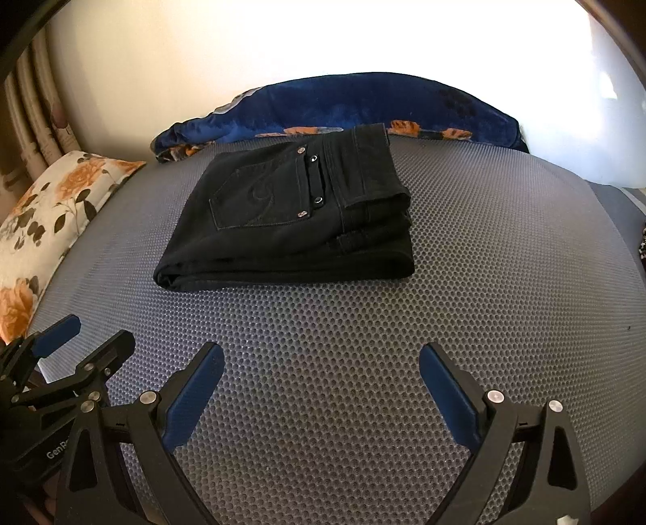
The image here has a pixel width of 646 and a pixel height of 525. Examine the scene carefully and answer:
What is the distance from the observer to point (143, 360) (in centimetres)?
18.2

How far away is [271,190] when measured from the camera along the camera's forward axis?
26.3cm

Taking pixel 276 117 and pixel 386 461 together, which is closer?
pixel 386 461

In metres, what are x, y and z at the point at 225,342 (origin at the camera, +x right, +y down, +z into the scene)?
(-0.077, 0.057, 0.187)

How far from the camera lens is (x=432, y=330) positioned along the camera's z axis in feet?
0.56

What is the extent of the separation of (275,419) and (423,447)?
101 millimetres

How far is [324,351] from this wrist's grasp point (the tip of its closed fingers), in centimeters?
5.1

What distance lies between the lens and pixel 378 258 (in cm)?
19.8

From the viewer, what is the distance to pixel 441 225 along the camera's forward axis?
23.7 cm

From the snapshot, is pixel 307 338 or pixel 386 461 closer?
pixel 386 461

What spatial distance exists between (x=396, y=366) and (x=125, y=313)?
287mm

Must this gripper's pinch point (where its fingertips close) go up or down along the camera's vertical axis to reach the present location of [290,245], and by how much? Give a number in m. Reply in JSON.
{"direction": "up", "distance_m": 0.058}

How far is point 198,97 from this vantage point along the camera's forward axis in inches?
17.57

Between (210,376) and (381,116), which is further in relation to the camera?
(381,116)

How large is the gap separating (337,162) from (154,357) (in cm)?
27.1

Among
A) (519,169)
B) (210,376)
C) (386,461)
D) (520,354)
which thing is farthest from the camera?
(519,169)

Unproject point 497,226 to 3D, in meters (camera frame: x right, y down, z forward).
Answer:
(0.200, -0.052, 0.228)

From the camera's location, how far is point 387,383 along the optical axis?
15.3 centimetres

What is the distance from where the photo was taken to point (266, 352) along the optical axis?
18.1 centimetres

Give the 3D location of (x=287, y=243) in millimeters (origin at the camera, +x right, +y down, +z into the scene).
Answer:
(-28, -24, 207)

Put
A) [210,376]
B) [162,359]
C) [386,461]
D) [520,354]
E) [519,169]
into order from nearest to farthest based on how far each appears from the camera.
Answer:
1. [210,376]
2. [386,461]
3. [520,354]
4. [162,359]
5. [519,169]

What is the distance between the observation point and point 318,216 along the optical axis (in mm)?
213

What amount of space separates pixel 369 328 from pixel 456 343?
0.07m

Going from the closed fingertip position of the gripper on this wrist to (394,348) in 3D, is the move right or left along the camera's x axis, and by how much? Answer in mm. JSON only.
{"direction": "right", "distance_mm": 51}

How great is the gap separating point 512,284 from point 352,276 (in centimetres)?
15.6

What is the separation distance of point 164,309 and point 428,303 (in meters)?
0.25

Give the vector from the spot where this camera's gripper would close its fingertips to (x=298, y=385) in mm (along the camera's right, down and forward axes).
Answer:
(-16, 42, 31)
